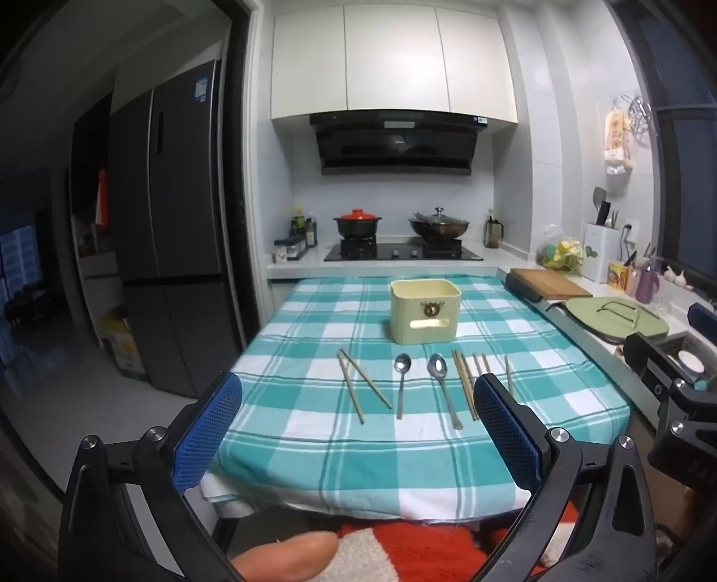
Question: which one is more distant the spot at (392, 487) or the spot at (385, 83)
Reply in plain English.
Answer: The spot at (385, 83), I'd say.

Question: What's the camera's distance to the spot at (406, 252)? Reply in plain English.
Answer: Estimated at 138.0 centimeters.

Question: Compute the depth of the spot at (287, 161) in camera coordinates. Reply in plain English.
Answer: It's roughly 146.1 centimeters from the lens.

